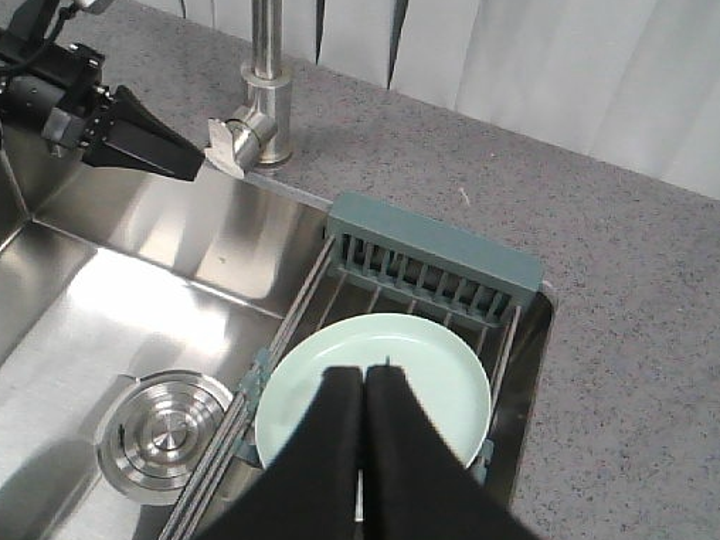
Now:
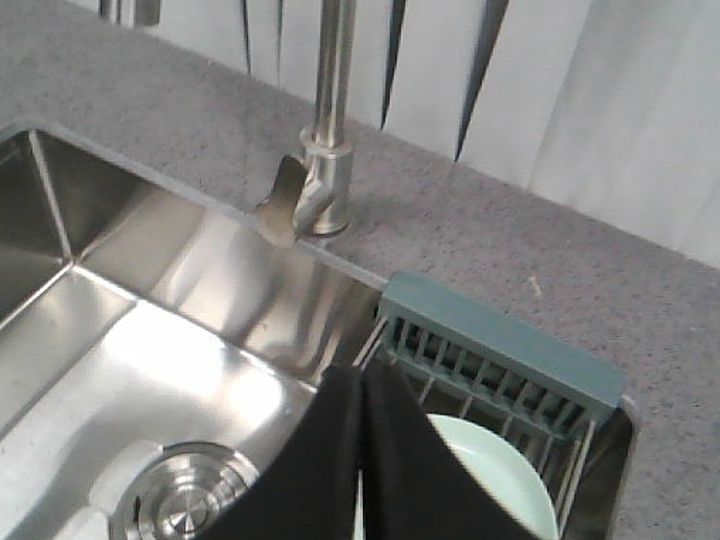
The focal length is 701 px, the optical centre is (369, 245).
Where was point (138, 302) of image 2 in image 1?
[97, 250]
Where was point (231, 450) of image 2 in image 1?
[202, 374]
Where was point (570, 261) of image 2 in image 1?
[494, 172]
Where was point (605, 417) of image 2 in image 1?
[529, 301]
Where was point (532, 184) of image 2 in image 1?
[458, 106]
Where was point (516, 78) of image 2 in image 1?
[433, 7]
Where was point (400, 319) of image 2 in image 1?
[346, 235]
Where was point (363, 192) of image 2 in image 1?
[304, 123]
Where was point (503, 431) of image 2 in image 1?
[445, 324]
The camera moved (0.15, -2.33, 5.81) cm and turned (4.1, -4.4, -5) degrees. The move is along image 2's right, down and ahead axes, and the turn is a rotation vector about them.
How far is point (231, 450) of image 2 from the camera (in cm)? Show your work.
Match in image 1: (202, 374)
Lens distortion: small
Corrected for the turn = (202, 374) rotated by (-4.1, 4.4, 5) degrees = (243, 411)
Disparity in y = 411 - 450 = -39 px
Pixels from centre = 411 - 245 = 166 px
Depth = (focal length * move down - pixels from centre * move ahead) / disparity = (701 * (-2.33) - 166 * 5.81) / (-39) = (-1633.33 - 964.46) / (-39) = -2597.79 / (-39) = 66.6 cm
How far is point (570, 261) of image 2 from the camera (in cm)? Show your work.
Match in image 1: (494, 172)
Lens distortion: small
Corrected for the turn = (494, 172) rotated by (-4.1, 4.4, 5) degrees = (554, 235)
Disparity in y = 235 - 261 = -26 px
Pixels from centre = 235 - 245 = -10 px
Depth = (focal length * move down - pixels from centre * move ahead) / disparity = (701 * (-2.33) - (-10) * 5.81) / (-26) = (-1633.33 - (-58.1)) / (-26) = -1575.23 / (-26) = 60.6 cm
